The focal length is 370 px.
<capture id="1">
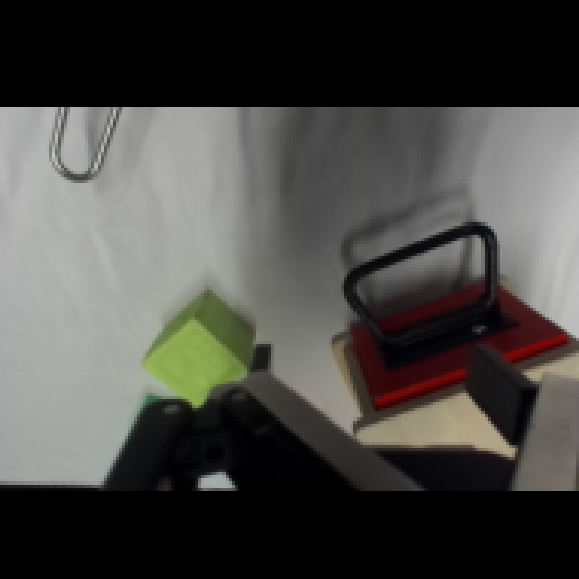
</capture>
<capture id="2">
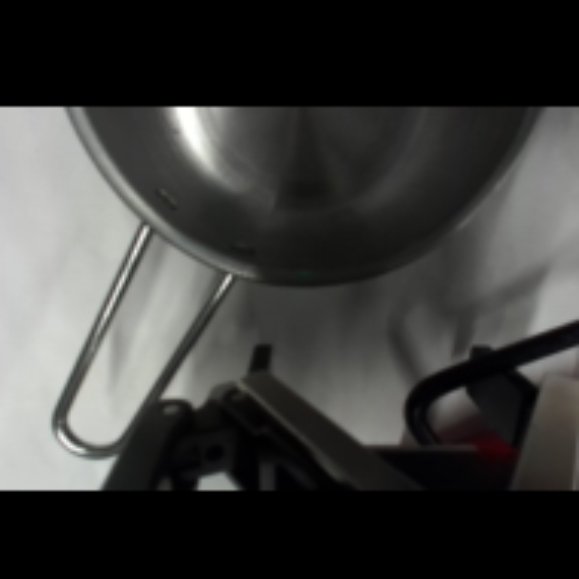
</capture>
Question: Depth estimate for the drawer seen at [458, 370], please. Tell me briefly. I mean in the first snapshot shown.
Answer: Maybe 8.7 inches.

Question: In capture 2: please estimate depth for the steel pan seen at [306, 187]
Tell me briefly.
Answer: 5.9 inches.

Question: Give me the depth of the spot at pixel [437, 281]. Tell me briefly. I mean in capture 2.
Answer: Somewhere near 6.5 inches.

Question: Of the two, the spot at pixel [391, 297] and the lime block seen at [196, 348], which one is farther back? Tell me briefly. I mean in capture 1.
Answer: The spot at pixel [391, 297] is further away.

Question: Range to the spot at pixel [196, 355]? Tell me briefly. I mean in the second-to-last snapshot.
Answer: Looks like 10.4 inches.

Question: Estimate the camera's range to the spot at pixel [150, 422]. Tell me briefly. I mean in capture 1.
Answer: Somewhere near 3.7 inches.

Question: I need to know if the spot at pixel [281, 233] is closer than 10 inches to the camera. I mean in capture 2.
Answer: Yes

